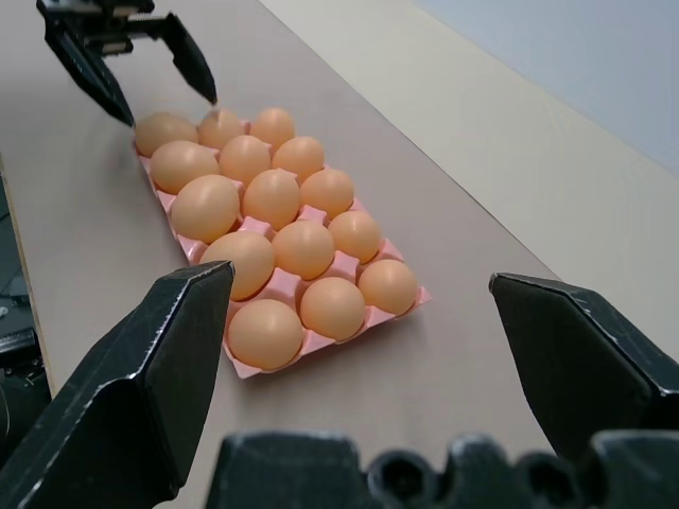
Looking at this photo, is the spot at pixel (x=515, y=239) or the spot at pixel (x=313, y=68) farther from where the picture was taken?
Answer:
The spot at pixel (x=313, y=68)
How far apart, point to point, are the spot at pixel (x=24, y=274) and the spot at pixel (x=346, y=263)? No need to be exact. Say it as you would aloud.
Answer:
Twenty centimetres
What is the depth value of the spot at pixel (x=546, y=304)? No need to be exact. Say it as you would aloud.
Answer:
Eight centimetres
